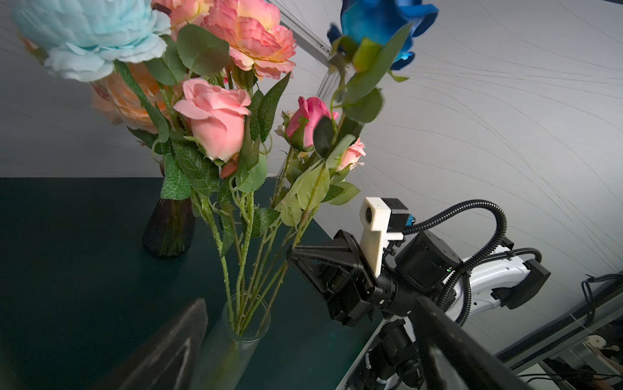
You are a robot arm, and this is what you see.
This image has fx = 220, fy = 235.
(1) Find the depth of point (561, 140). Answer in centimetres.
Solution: The depth is 55 cm.
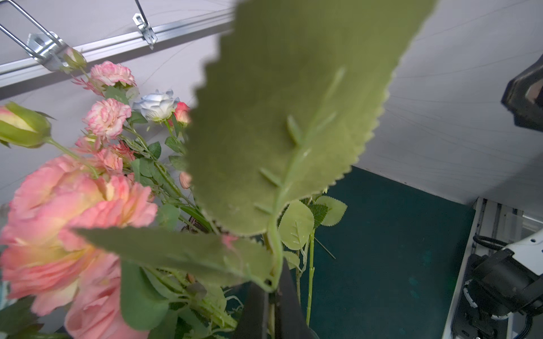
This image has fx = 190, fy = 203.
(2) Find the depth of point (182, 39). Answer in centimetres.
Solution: The depth is 56 cm.
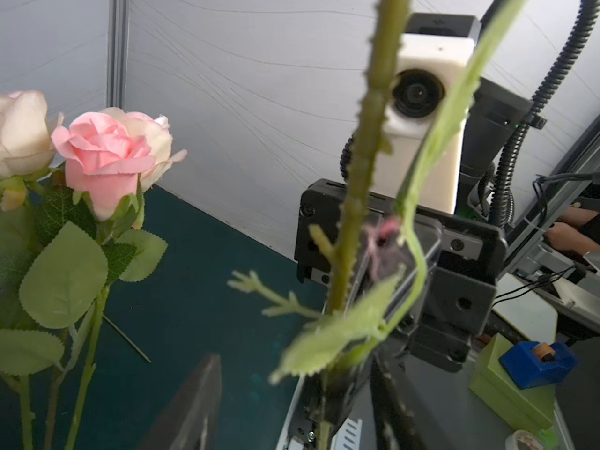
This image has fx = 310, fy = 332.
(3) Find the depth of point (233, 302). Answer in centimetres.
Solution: The depth is 67 cm.
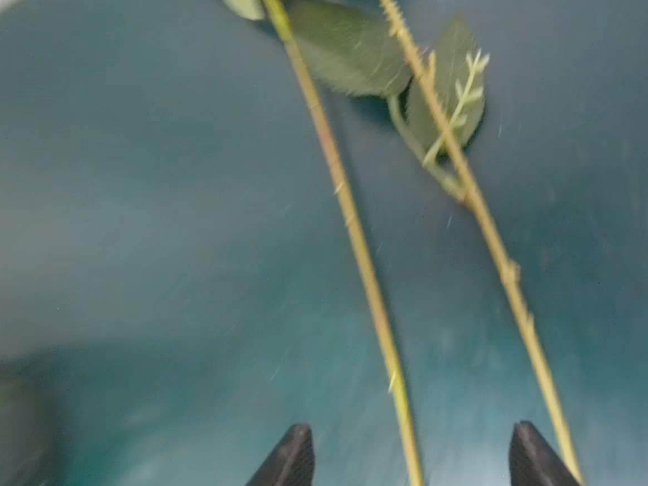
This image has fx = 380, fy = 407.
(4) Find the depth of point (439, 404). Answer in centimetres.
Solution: The depth is 14 cm.
